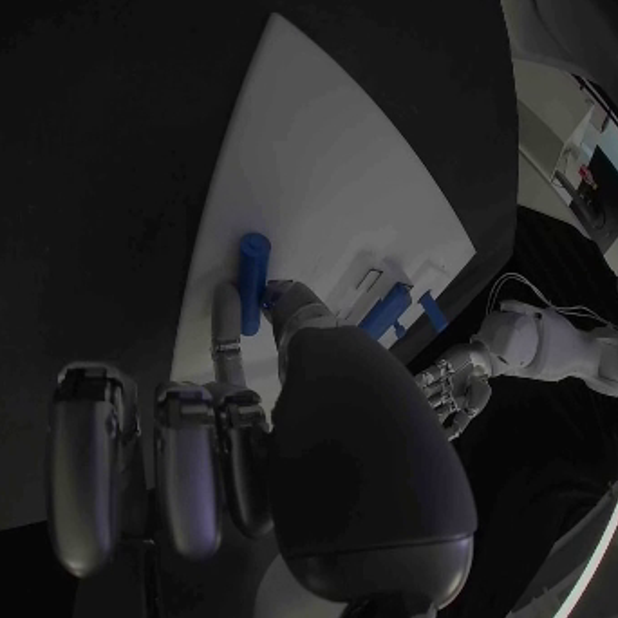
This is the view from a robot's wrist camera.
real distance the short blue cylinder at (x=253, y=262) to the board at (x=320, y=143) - 55 mm
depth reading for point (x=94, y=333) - 99 mm
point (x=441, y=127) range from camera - 134 mm
